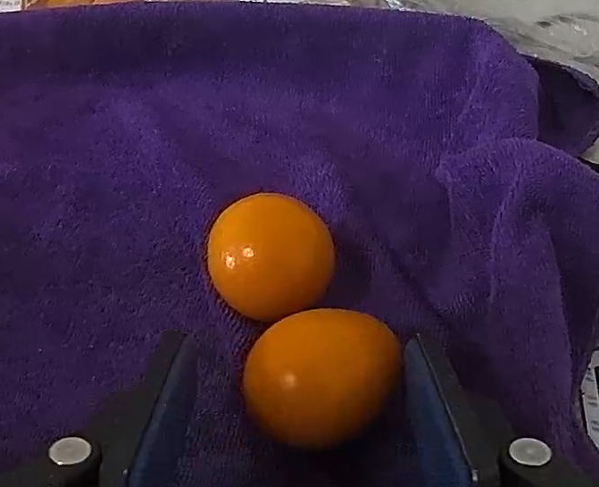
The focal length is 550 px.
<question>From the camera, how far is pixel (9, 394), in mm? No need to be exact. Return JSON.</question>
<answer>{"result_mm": 137}</answer>
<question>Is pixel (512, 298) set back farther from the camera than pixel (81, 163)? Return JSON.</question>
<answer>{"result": false}</answer>
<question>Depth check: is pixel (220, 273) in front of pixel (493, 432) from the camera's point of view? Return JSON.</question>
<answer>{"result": false}</answer>
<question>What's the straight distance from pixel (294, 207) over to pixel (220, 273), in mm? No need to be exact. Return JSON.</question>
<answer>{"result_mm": 26}</answer>
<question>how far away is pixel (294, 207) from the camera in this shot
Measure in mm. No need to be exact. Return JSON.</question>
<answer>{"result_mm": 143}</answer>
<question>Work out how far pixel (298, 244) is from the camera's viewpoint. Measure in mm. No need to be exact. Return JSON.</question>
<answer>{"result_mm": 138}</answer>
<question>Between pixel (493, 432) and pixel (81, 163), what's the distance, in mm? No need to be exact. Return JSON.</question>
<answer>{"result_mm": 176}</answer>
